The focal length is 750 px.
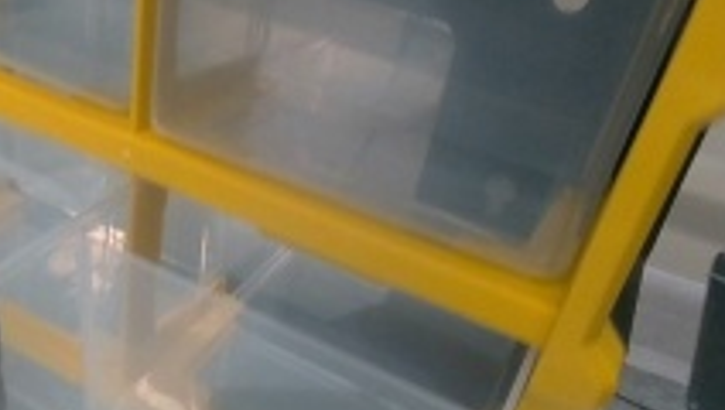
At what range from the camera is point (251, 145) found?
0.623 ft

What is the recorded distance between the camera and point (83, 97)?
0.210 m

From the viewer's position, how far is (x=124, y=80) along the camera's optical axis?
0.201m

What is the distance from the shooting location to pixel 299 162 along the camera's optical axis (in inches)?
7.37

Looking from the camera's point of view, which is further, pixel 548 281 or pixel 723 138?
pixel 723 138

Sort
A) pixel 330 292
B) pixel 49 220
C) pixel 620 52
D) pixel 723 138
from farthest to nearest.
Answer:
pixel 723 138
pixel 49 220
pixel 330 292
pixel 620 52

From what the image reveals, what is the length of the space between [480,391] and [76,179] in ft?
0.429

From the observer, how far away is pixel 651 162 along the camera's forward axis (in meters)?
0.151

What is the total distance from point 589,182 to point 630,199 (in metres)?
0.011

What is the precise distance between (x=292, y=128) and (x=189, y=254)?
0.193ft

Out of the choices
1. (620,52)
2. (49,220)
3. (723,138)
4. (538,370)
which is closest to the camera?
(620,52)

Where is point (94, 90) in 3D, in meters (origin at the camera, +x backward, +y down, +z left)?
(-0.207, -0.033, 0.077)

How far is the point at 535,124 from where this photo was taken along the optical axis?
0.534 ft

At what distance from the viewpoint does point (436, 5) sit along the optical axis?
160mm

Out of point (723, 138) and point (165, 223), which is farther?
point (723, 138)

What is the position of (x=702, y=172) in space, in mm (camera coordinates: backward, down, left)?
(-1371, -55, -588)

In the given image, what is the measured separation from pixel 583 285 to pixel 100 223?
0.443 feet

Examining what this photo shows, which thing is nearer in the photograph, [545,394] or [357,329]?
[545,394]

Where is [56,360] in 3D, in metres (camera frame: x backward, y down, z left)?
(-0.254, 0.056, 0.110)

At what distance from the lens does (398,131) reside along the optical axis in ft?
0.573

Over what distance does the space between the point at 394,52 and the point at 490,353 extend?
0.077 meters

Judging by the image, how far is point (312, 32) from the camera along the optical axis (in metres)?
0.172
